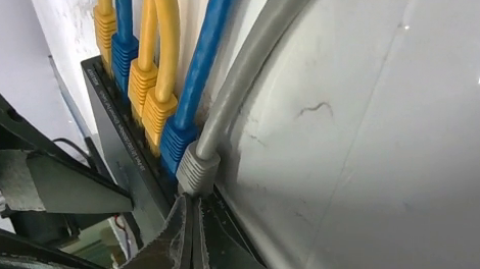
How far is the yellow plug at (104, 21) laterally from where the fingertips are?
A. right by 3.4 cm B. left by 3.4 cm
B. left by 3.4 cm
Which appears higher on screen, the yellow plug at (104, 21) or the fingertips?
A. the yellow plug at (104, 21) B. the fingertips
A. the yellow plug at (104, 21)
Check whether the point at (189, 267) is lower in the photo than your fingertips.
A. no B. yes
B. yes
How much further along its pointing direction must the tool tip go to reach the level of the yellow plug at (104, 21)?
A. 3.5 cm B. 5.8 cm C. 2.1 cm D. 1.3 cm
B. 5.8 cm
